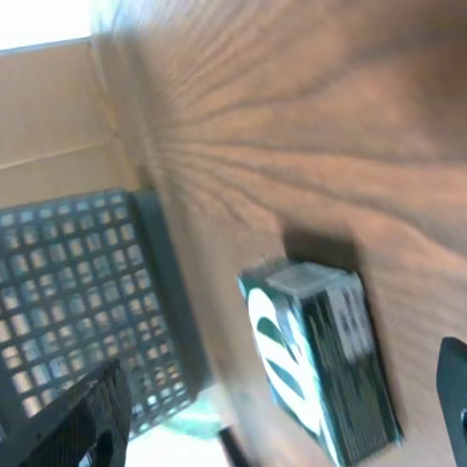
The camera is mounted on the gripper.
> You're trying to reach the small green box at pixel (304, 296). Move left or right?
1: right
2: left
1
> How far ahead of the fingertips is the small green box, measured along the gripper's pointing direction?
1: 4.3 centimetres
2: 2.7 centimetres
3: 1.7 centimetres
1
